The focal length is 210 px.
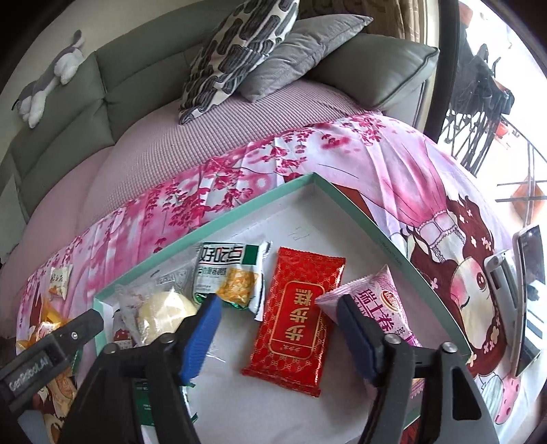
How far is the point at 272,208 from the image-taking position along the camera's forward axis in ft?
0.689

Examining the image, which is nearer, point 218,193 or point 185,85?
point 218,193

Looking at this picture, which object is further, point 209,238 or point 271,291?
point 209,238

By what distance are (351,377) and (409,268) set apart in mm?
93

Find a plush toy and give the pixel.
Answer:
(51, 75)

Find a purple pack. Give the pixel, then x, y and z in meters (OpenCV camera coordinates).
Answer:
(379,301), at (0.066, 0.039, 0.120)

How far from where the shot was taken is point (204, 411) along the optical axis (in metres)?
0.121

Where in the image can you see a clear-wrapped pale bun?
(164, 313)

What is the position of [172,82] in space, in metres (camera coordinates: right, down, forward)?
(-0.385, -0.586, 0.537)

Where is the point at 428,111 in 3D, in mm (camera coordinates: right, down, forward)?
(650, -557, 600)

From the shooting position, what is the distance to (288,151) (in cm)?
27.6

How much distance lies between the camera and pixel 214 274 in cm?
16.0

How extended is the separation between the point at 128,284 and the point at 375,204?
0.911 ft

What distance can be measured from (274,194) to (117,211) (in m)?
0.285

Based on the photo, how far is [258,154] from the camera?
281mm

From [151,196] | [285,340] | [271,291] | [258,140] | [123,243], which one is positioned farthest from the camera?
[258,140]

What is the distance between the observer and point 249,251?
0.164 m

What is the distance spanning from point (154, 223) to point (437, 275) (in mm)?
327

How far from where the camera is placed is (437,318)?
0.395ft

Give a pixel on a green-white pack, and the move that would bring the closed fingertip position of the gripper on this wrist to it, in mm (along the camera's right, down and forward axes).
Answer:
[232,277], offset (-35, -9, 26)

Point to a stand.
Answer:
(504, 296)

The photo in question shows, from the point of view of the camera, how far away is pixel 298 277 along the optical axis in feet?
0.544

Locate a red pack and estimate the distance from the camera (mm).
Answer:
[297, 318], 146 mm
